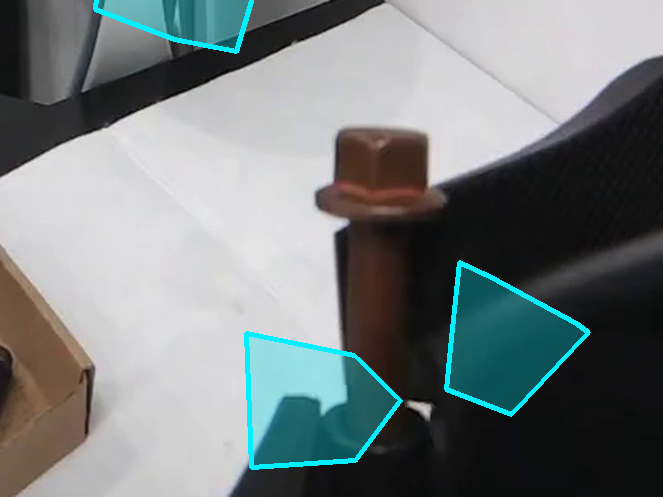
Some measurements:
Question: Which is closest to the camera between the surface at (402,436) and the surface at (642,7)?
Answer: The surface at (402,436)

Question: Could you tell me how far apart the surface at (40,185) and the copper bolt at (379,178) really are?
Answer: About 17.4 inches

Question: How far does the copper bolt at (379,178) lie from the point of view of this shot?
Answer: About 3.4 inches

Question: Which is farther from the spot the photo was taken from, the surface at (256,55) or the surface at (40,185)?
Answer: The surface at (256,55)

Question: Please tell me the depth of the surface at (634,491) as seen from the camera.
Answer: About 2.9 inches

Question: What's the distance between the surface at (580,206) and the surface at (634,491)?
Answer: About 1.5 inches

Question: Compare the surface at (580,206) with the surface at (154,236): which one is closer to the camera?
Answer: The surface at (580,206)

